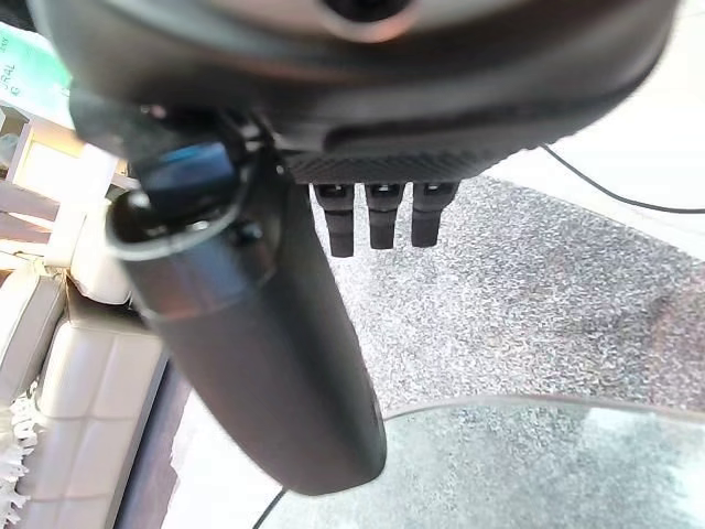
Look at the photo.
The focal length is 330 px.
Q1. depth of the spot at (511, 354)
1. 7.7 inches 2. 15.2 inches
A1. 2.

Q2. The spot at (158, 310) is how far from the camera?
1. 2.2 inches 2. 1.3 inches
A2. 1.

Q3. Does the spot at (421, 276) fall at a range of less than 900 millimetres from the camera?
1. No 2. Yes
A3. 2.

